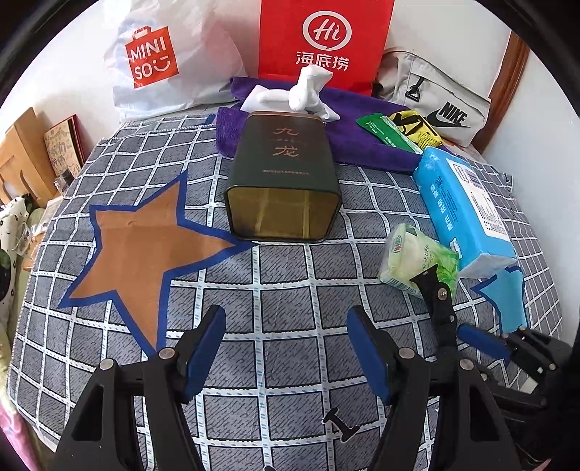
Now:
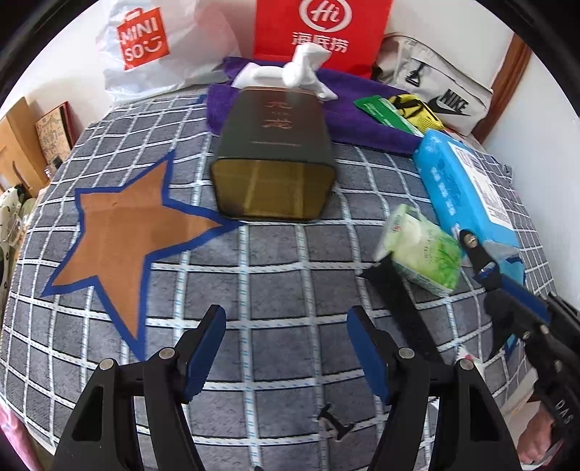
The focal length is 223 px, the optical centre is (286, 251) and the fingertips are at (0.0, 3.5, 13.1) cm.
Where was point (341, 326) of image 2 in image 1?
[346, 336]
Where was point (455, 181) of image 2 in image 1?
[452, 197]
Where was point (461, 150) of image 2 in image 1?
[459, 166]
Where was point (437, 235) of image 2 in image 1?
[434, 251]
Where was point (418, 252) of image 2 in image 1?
[417, 268]
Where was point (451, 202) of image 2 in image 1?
[448, 218]
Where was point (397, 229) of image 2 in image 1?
[398, 249]
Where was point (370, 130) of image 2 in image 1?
[372, 151]
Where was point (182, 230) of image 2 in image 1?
[197, 249]
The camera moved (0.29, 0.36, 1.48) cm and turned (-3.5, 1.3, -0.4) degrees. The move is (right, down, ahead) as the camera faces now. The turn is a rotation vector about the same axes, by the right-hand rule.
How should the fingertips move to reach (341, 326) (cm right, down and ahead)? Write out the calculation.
In image 1: (346, 336)
Lens distortion: small
Corrected for the turn = (346, 336) rotated by (3.5, -1.3, 0.4) degrees = (339, 321)
Parallax in y = 321 - 326 = -5 px, too small to triangulate
Estimated depth ≈ 13.9 cm
Right of the camera ≈ 3.6 cm
Down from the camera ≈ 4.9 cm
From the fingertips = (right, down, depth) - fingertips = (3.6, 4.9, 13.9) - (0.0, 3.5, 13.1) = (3.6, 1.4, 0.8) cm
If I closed now, would that point be between the fingertips? maybe
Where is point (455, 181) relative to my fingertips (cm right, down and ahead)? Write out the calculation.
In image 1: (452, 197)
Lens distortion: too large to triangulate
Estimated depth ≈ 16.7 cm
Right of the camera ≈ 16.8 cm
Down from the camera ≈ -7.0 cm
From the fingertips = (right, down, depth) - fingertips = (16.8, -7.0, 16.7) - (0.0, 3.5, 13.1) = (16.8, -10.5, 3.6) cm
If I closed now, would that point be between the fingertips? no
